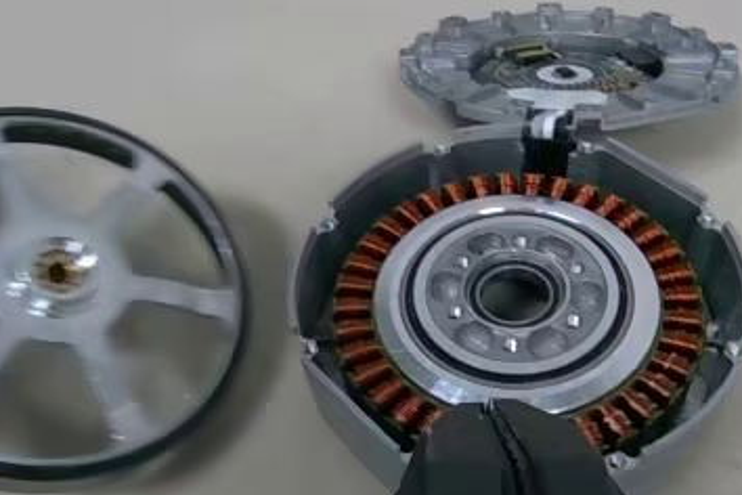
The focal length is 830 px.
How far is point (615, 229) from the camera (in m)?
0.180
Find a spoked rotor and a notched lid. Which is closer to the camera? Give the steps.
Spoked rotor: at (40, 326), depth ≈ 17.0 cm
Notched lid: at (569, 59), depth ≈ 23.2 cm
Compare the depths: 17.0 < 23.2
Closer to the camera: spoked rotor
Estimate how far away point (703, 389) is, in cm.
16.2
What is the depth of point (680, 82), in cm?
20.8
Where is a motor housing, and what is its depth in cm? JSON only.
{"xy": [525, 300], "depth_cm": 17.5}
